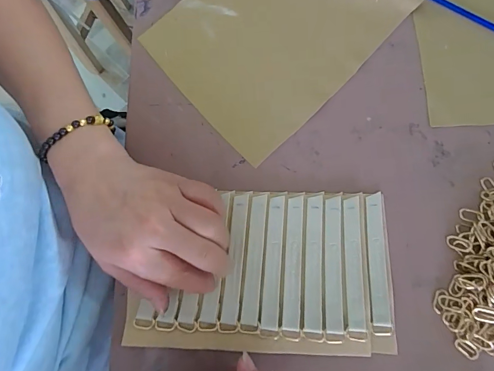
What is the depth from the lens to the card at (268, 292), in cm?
27.0
